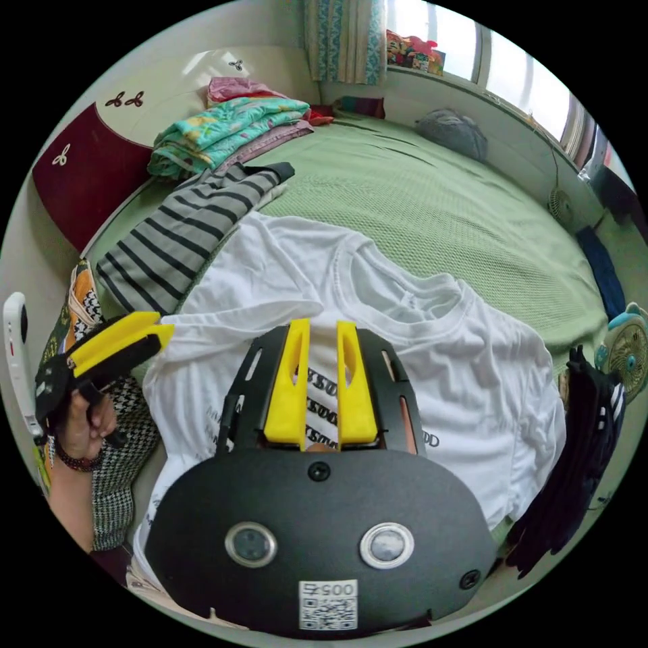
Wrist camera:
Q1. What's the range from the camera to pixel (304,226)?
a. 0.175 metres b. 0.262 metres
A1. b

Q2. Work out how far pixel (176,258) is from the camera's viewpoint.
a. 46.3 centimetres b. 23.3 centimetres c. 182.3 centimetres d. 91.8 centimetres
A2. b

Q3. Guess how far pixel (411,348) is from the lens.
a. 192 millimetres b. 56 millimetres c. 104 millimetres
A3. a

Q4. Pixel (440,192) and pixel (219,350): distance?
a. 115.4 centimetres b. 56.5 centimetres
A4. b

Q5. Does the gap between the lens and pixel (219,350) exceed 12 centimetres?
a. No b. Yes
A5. b

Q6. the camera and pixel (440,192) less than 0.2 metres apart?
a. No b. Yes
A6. a

